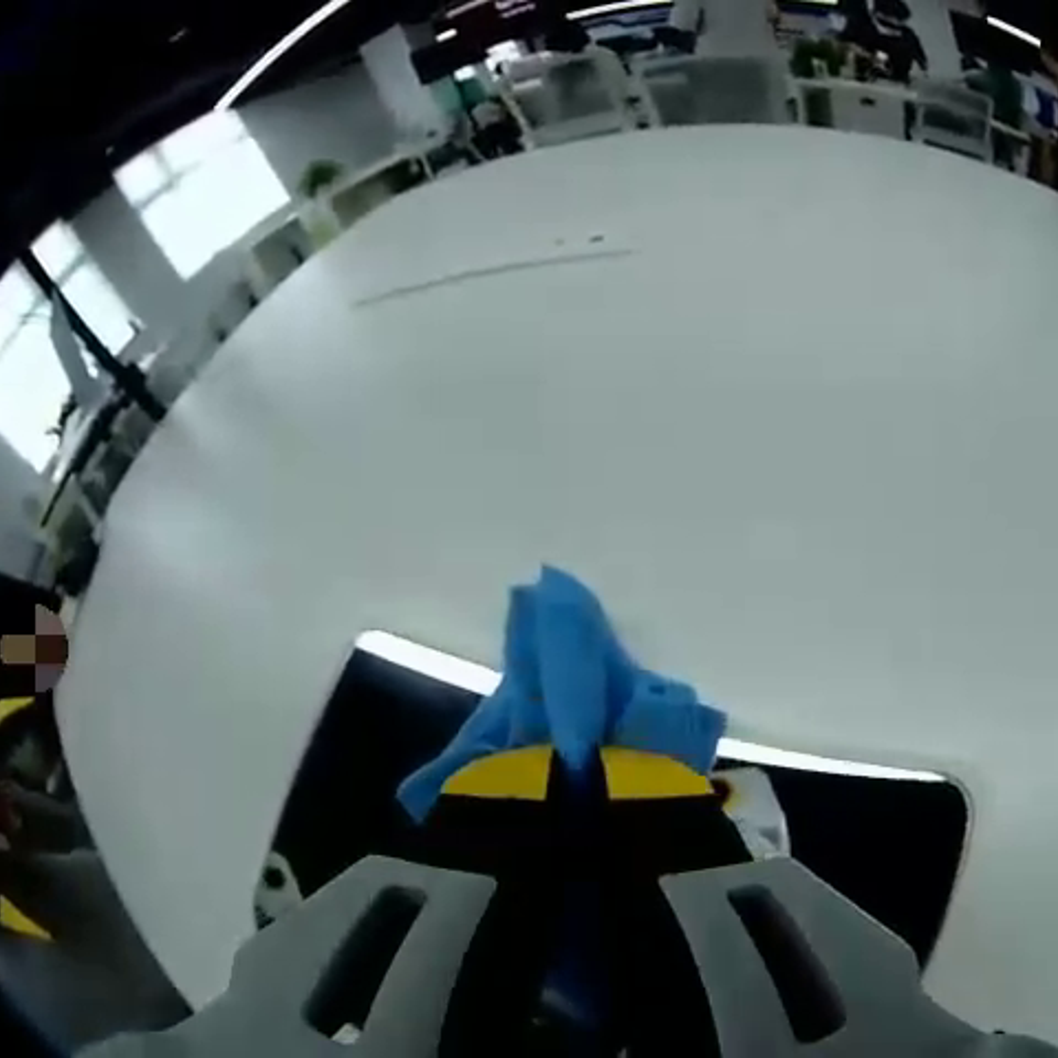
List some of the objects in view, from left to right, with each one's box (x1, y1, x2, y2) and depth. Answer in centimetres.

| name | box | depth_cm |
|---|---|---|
| green potted plant | [298, 159, 344, 198] | 275.0 |
| white desk | [317, 141, 436, 231] | 281.2 |

